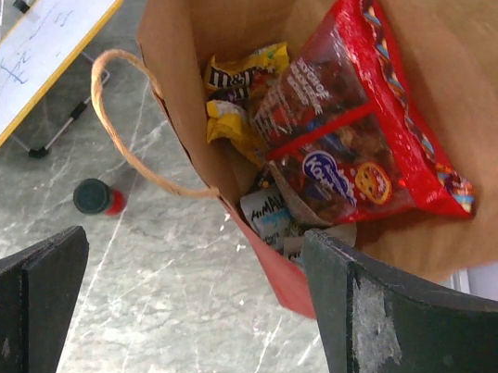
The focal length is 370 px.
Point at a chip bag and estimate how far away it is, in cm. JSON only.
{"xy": [344, 132], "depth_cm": 31.7}
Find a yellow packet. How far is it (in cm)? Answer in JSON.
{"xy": [226, 122], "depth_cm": 41.7}
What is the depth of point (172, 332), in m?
0.45
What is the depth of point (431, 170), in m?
0.28
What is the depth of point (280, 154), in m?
0.37
